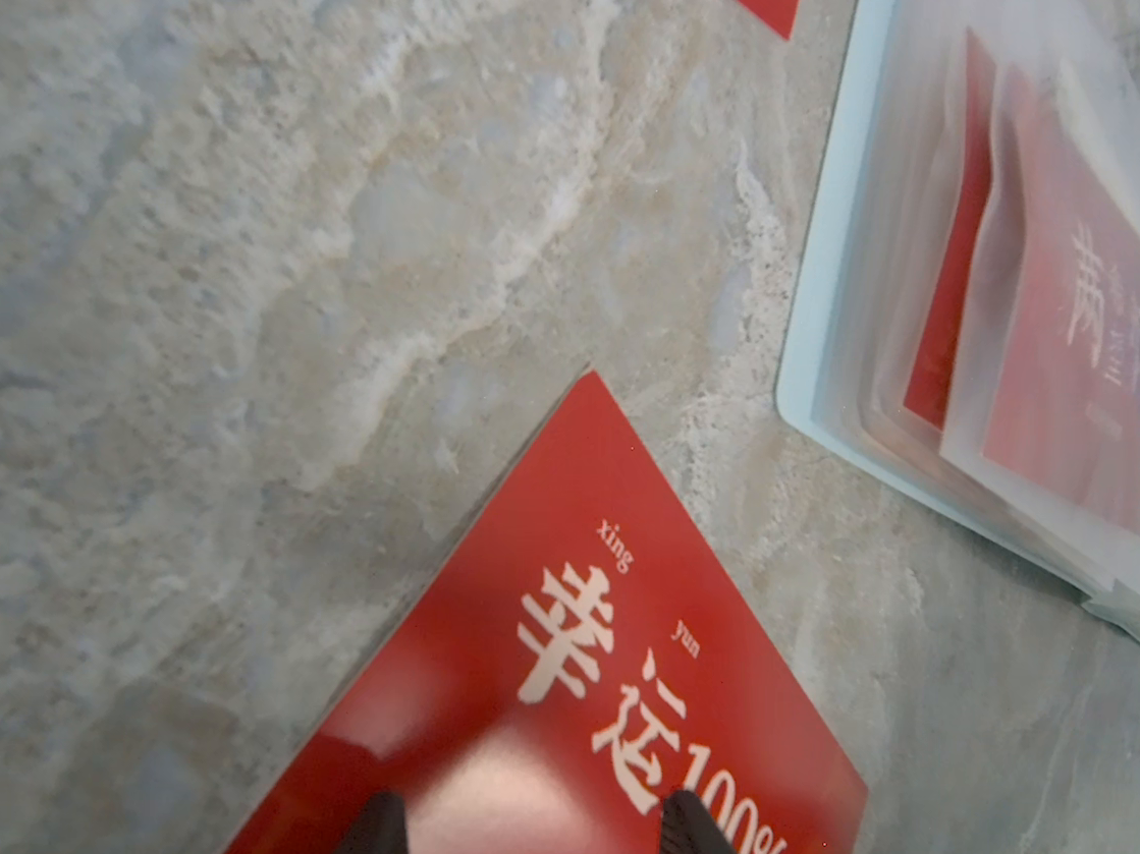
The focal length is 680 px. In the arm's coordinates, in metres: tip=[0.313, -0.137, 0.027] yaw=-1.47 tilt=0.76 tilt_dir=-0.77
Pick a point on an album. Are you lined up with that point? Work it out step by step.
Album: at (820, 312)
Spot straight below the gripper: (485, 775)
Error right in the picture ≈ 0.092 m
Error up in the picture ≈ 0.074 m
Picture right, in the arm's axes = (cos(yaw), sin(yaw)) = (cos(-1.47), sin(-1.47)) = (0.101, -0.995)
Picture up, in the arm's axes = (-sin(yaw), cos(yaw)) = (0.995, 0.101)
Move = error right × picture right + error up × picture up = 0.092 × (0.101, -0.995) + 0.074 × (0.995, 0.101) = (0.083, -0.084) m
New position = tip + move = (0.313, -0.137) + (0.083, -0.084) = (0.396, -0.221) m
Distance to move = √(0.083² + (-0.084)²) = 0.118 m
Lined up (within 0.02 m)? 0.118 ≥ 0.02, so no
